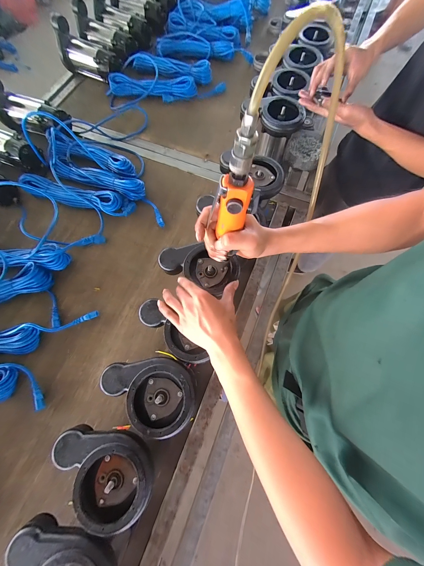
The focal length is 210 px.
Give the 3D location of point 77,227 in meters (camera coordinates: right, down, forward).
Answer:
(-0.431, -0.179, 0.674)

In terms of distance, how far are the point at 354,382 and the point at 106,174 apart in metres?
0.83

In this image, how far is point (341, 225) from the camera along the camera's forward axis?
32.4 cm

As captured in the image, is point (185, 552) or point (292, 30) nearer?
point (292, 30)

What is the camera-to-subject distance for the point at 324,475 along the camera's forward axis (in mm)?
229

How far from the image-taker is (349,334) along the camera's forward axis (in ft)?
0.92

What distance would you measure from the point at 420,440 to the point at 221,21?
156.7 cm

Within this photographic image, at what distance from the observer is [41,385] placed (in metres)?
0.54

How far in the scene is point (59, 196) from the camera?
2.249 ft

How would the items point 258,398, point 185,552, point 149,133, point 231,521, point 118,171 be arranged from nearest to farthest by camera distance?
point 258,398
point 185,552
point 118,171
point 149,133
point 231,521

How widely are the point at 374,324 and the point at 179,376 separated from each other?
11.71 inches

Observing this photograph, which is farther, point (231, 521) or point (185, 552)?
point (231, 521)

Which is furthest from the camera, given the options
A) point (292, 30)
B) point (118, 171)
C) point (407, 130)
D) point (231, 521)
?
point (231, 521)

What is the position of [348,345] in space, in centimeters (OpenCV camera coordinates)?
(17.9, 8.2, 27.7)

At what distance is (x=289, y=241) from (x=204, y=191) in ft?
1.57

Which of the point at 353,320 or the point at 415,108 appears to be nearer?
the point at 353,320

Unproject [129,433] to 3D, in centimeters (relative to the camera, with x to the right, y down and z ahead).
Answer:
(-13.8, 25.0, 35.0)

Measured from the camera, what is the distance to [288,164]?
71.8 centimetres

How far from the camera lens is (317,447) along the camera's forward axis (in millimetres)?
317

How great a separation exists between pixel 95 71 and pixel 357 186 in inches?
47.06

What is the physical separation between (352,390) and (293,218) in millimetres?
547

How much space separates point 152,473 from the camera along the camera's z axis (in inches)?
13.04

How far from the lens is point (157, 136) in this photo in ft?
2.63
